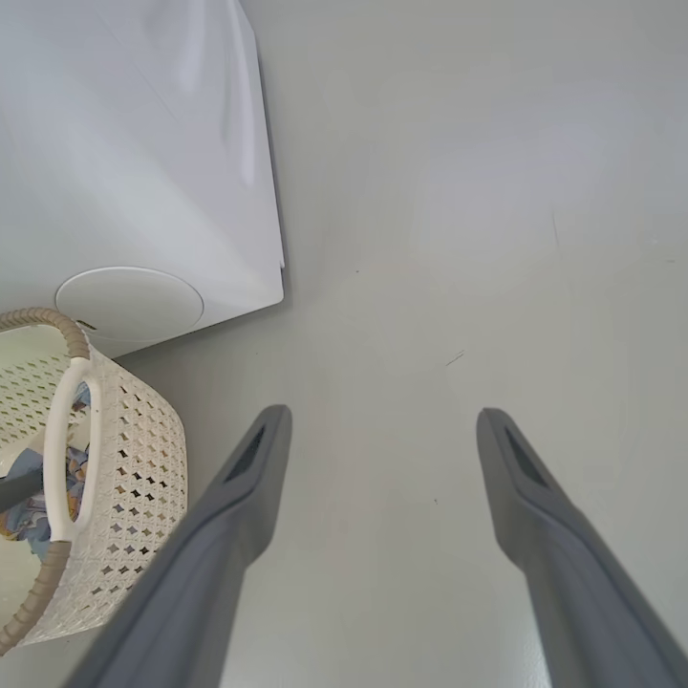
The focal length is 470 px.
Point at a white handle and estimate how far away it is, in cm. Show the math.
Location: (82, 371)
Opposite edges: (70, 541), (74, 359)
Span in pixels = sqrt((74 - 70)**2 + (541 - 359)**2) = 182 px
Actual span ~ 10.5 cm
Distance = focal length * actual span / span in pixels = 470 * 10.5 / 182 = 27.1 cm
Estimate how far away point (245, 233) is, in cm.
36.1
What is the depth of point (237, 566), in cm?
7.6
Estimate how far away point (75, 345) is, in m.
0.293
